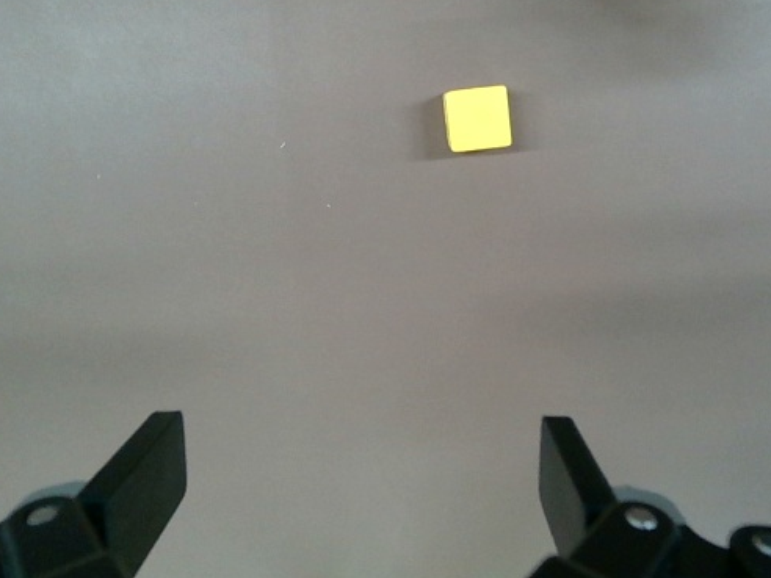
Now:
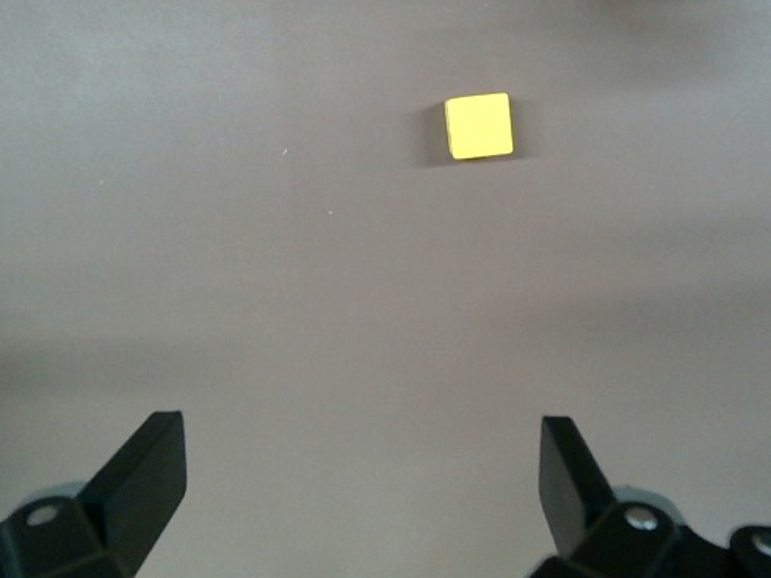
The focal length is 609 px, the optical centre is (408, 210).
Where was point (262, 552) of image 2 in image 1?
[262, 545]
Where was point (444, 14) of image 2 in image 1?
[442, 7]
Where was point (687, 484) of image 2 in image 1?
[685, 477]
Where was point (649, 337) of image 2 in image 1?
[648, 330]
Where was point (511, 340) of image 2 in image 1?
[510, 333]
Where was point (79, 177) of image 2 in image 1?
[76, 171]
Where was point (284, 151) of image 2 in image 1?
[282, 144]
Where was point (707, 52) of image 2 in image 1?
[707, 44]
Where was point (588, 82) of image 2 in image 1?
[587, 74]
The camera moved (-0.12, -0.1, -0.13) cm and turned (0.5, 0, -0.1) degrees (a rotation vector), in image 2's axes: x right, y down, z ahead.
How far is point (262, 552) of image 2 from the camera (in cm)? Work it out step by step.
In image 1: (262, 545)
Lens distortion: small
Corrected for the turn = (262, 545) rotated by (-0.5, 0, 0.1) degrees = (261, 552)
Parallax in x = 261 - 262 = -1 px, too small to triangulate
Estimated depth ≈ 62.1 cm
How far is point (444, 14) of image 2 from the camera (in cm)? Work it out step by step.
In image 1: (442, 7)
Lens distortion: small
Corrected for the turn = (442, 7) rotated by (-0.5, 0, 0.1) degrees = (442, 13)
Parallax in x = 442 - 444 = -2 px, too small to triangulate
Estimated depth ≈ 53.0 cm
